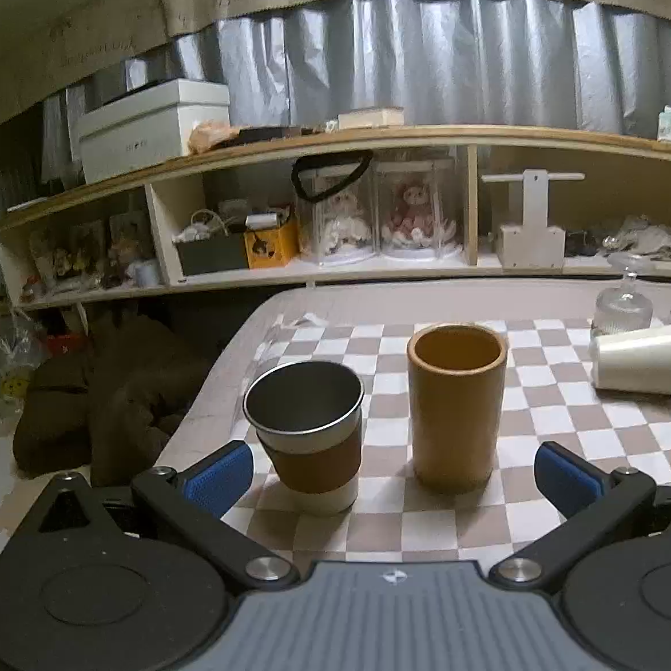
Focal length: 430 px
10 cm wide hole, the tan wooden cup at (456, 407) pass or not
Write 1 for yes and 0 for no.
1

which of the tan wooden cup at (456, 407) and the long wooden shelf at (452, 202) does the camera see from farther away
The long wooden shelf.

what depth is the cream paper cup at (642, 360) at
383 mm.

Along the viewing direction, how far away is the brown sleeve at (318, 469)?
282 mm.

